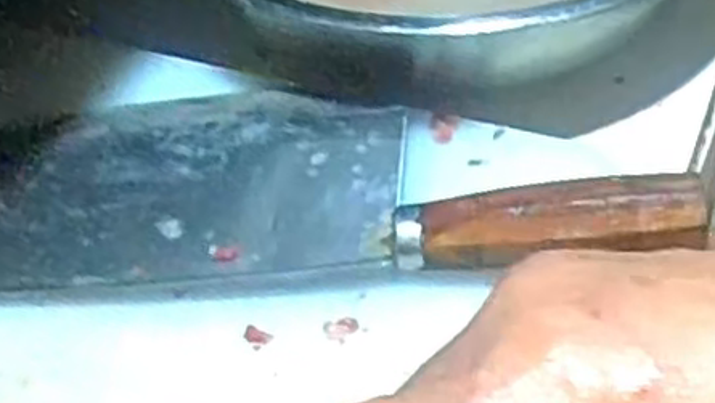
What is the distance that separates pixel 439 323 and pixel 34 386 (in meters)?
0.138

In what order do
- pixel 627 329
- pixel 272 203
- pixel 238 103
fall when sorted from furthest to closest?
pixel 238 103 → pixel 272 203 → pixel 627 329

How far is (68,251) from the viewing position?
1.277ft

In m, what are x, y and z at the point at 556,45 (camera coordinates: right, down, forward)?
(0.081, -0.064, 0.423)

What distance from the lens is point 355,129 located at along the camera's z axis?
40.4cm

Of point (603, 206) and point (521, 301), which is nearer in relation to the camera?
point (521, 301)

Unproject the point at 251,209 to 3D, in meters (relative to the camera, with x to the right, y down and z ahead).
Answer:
(-0.039, 0.003, 0.386)

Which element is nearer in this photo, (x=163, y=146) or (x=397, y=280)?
(x=397, y=280)

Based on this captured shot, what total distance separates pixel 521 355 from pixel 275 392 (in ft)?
0.566

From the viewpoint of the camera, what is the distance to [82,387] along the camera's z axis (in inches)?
14.16

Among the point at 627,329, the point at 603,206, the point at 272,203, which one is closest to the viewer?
the point at 627,329

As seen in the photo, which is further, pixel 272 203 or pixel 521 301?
pixel 272 203

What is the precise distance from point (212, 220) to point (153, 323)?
43mm

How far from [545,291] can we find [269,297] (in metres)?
0.170

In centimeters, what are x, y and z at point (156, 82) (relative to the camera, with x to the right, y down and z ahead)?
(-8.5, -5.1, 45.0)

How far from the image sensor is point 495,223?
1.131ft

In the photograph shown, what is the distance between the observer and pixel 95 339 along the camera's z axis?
368 mm

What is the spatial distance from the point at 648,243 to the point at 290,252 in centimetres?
12.3

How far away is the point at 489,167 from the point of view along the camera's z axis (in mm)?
400

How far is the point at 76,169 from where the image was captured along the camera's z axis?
0.419 m

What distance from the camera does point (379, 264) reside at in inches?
14.22

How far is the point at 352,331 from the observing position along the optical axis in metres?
0.359
